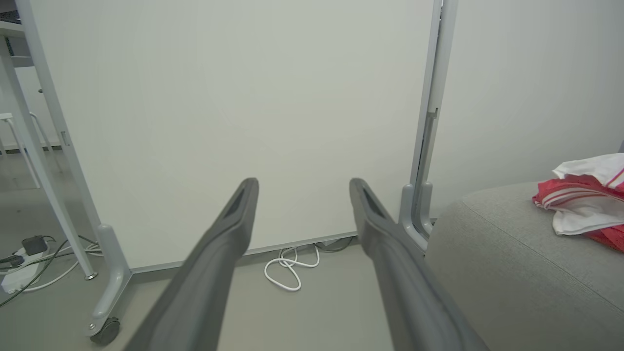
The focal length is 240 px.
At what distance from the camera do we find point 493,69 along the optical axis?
0.745m

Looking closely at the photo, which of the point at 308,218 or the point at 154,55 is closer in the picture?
the point at 154,55

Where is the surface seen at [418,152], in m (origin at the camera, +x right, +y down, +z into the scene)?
(0.359, -0.054, 0.806)

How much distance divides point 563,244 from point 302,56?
64.9cm

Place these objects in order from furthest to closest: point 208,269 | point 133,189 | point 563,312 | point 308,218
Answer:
1. point 308,218
2. point 133,189
3. point 563,312
4. point 208,269

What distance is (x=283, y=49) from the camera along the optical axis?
0.599 metres

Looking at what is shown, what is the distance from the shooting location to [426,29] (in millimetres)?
660

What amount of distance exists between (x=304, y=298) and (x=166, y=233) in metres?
0.456

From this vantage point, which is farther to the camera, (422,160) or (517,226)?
(422,160)

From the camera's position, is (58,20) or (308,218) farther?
(308,218)

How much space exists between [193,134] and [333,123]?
38.5cm

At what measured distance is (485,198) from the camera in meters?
0.529

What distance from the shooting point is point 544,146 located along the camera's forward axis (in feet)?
3.016

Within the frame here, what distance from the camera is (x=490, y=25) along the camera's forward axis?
0.688 metres

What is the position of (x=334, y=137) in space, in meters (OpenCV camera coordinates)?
(0.068, -0.093, 0.716)

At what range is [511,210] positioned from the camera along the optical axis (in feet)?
1.539

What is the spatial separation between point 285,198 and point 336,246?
0.309 meters

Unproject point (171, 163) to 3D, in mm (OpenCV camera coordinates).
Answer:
(-377, -14, 634)

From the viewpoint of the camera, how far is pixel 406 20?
2.100 ft

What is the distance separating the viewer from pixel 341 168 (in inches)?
29.91

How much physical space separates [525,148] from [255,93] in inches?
40.31

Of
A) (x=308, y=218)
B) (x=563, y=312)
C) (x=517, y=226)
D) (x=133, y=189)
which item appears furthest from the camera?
(x=308, y=218)

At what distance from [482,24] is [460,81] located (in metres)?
0.169
